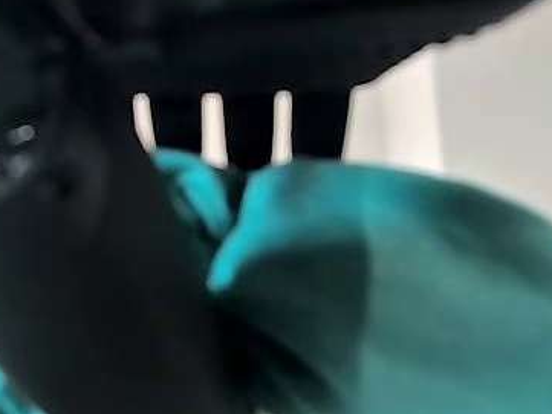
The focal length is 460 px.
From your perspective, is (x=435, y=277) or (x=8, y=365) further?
(x=435, y=277)

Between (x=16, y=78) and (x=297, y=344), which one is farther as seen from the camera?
(x=297, y=344)

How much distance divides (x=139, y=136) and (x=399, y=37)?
3.9 cm

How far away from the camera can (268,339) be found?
9.6 cm

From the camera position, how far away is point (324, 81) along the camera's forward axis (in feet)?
0.232

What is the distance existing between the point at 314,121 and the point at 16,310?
97 millimetres

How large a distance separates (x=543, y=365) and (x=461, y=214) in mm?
36

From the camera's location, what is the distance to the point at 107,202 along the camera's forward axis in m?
0.062

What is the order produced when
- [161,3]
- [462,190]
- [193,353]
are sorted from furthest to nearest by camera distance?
[462,190], [193,353], [161,3]

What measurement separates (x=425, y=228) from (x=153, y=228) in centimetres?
5.9

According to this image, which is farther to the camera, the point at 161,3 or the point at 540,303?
the point at 540,303

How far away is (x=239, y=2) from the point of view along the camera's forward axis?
0.053 m

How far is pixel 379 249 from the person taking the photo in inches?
3.88

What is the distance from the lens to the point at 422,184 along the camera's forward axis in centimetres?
10.5

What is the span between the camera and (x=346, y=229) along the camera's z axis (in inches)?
3.92

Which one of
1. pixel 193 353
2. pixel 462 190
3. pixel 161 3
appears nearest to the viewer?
pixel 161 3

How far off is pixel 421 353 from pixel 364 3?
0.235ft

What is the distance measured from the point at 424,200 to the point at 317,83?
0.151 feet

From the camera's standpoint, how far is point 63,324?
6.8cm

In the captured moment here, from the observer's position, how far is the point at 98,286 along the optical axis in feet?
0.218

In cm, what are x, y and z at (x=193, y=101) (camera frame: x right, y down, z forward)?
(-2.4, -3.0, 12.9)

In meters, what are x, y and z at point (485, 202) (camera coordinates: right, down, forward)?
(0.046, -0.001, 0.106)

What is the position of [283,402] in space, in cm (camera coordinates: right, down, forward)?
(0.1, 4.1, 9.9)
